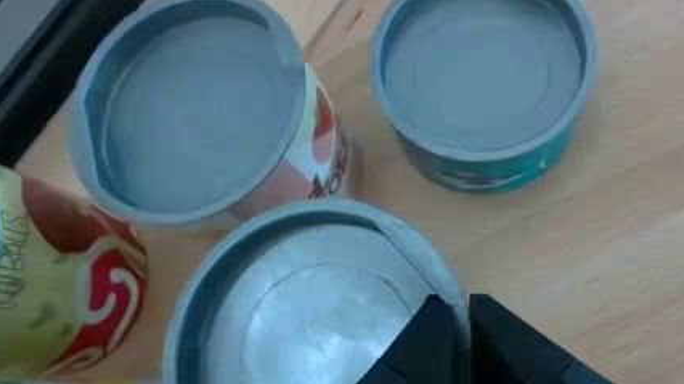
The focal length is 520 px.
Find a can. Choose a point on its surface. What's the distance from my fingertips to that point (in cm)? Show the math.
Where the fingertips would meet: pixel (459, 320), depth ≈ 11.0 cm
Can: pixel (482, 47), depth ≈ 15.9 cm
Forward = object depth - fingertip depth = 15.9 - 11.0 = 4.9 cm
Right of the fingertips ≈ 1.2 cm
Down from the fingertips ≈ -7.4 cm
Distance = sqrt(forward^2 + right^2 + down^2) = sqrt(4.9^2 + 1.2^2 + (-7.4)^2) = 9.0 cm
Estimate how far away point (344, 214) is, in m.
0.114
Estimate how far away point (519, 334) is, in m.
0.085
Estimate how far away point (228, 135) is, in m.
0.135
